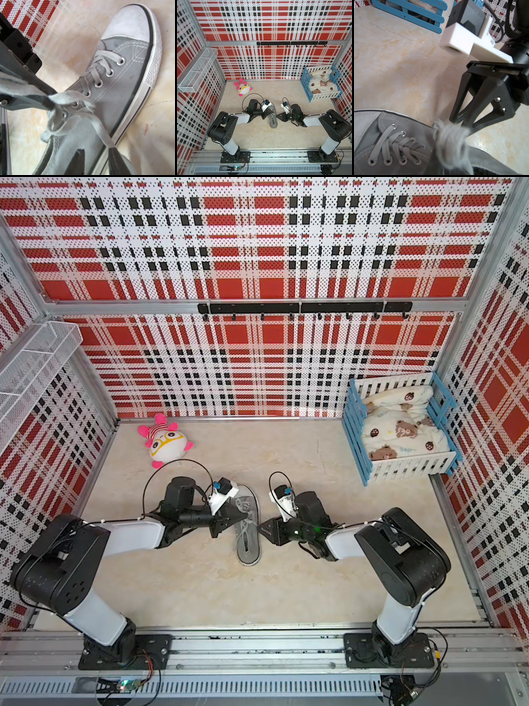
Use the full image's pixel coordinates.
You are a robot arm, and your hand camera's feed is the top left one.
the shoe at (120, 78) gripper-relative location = 2.6 cm right / 4.9 cm up / 4.9 cm forward.
